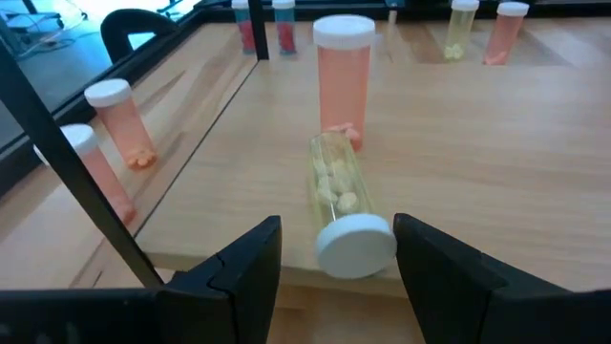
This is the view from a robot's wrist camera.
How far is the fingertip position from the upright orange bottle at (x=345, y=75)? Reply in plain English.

Right now, the upright orange bottle at (x=345, y=75) is 2.7 in from the gripper tips.

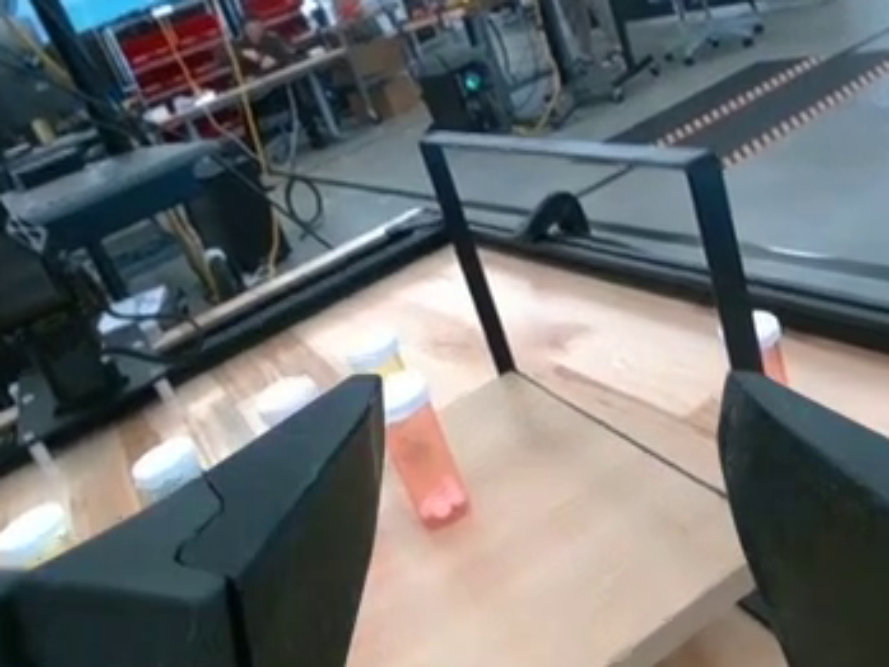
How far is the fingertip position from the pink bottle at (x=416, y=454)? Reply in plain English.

Right now, the pink bottle at (x=416, y=454) is 9.9 in from the gripper tips.

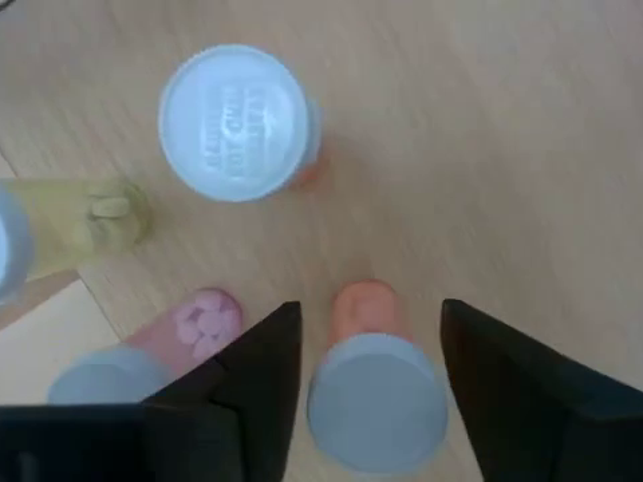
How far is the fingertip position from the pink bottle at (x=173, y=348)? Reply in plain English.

Right now, the pink bottle at (x=173, y=348) is 1.9 in from the gripper tips.

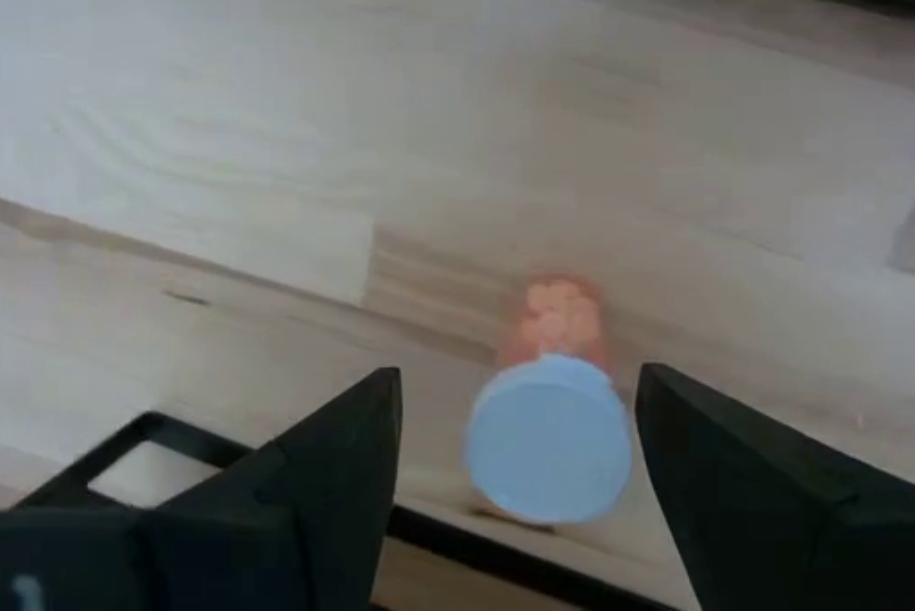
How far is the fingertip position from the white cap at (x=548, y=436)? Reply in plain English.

Right now, the white cap at (x=548, y=436) is 0.6 in from the gripper tips.

